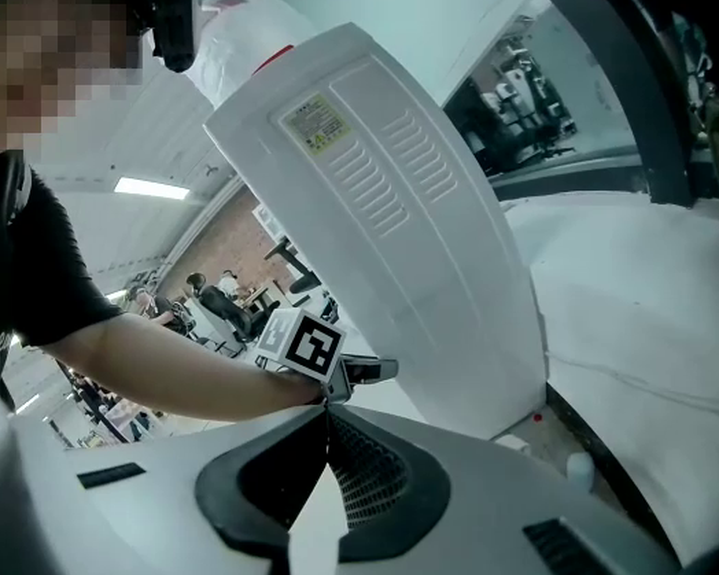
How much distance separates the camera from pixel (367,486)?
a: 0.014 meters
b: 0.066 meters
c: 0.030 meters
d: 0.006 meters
b: 0.066 meters
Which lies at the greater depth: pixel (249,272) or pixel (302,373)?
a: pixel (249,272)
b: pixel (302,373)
a: pixel (249,272)
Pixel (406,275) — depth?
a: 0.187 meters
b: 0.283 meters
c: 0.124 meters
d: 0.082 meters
b: 0.283 meters
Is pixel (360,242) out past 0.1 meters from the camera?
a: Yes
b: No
a: Yes
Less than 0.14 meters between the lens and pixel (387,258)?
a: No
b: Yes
a: No
